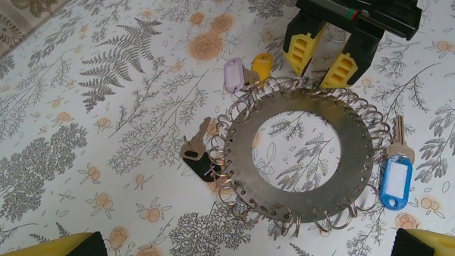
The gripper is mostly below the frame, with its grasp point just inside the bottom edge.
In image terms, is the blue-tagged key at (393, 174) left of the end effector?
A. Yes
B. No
B

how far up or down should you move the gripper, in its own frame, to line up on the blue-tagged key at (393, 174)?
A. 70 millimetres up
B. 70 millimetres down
B

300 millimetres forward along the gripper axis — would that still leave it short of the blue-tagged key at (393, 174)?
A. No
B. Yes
A

